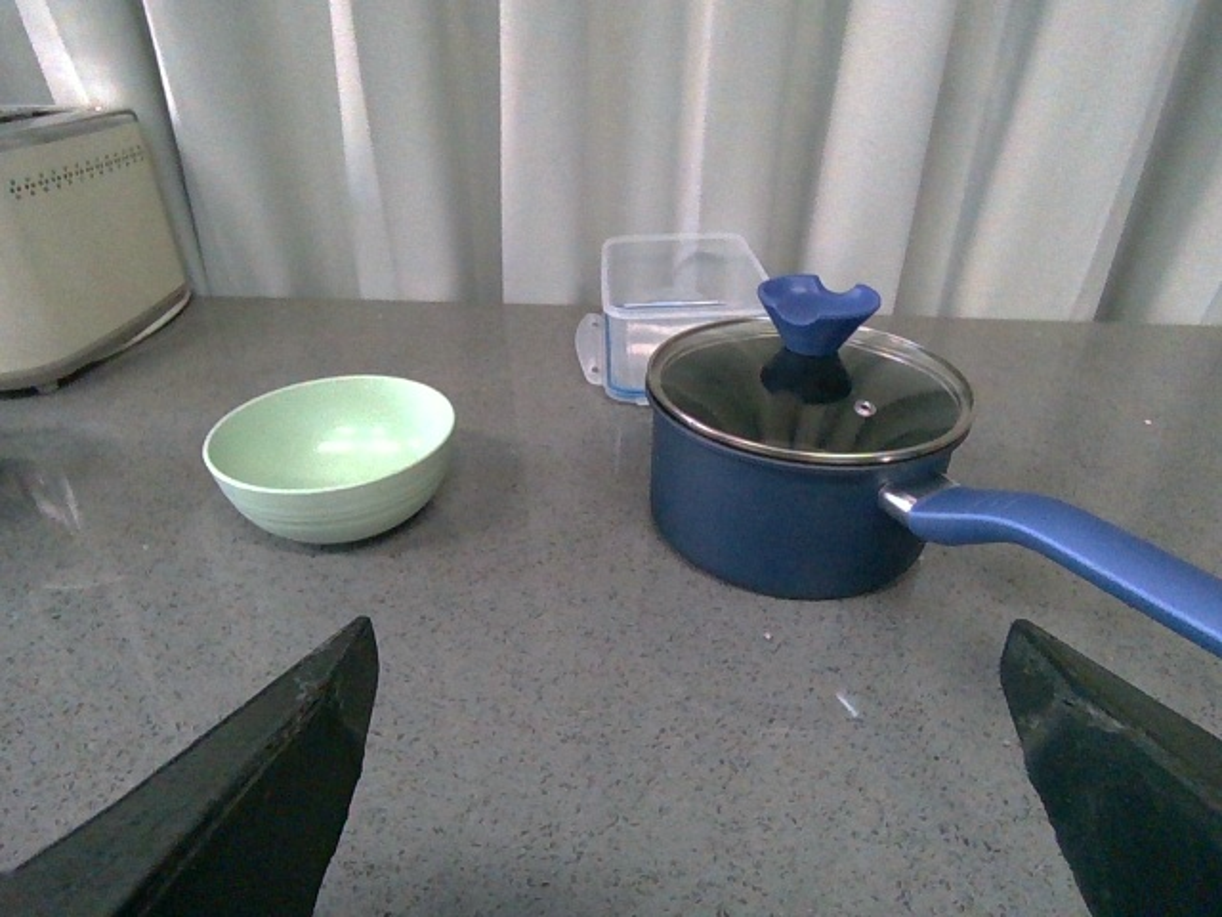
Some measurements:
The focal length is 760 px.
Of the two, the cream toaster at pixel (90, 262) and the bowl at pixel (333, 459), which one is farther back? cream toaster
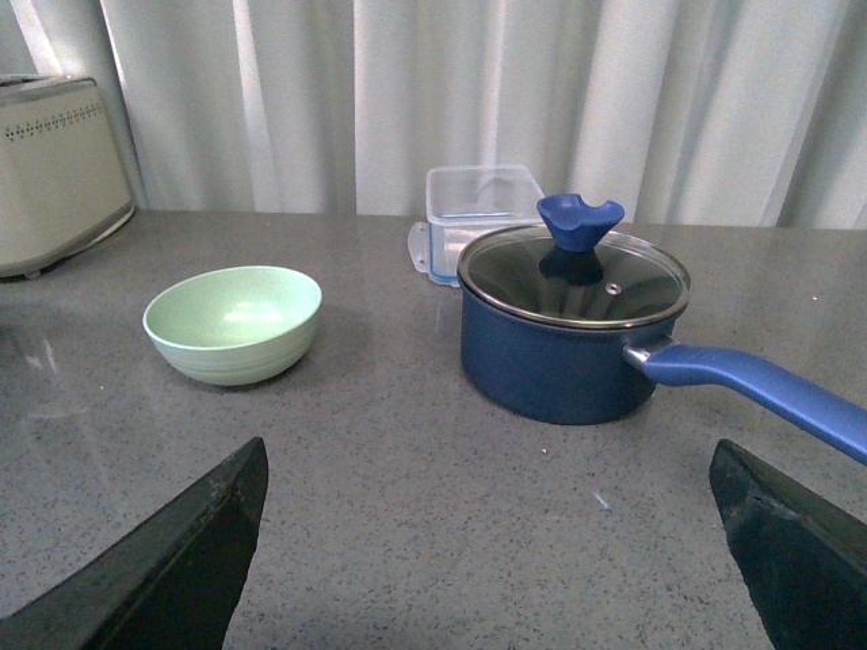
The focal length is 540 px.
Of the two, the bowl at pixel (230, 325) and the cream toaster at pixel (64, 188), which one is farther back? cream toaster
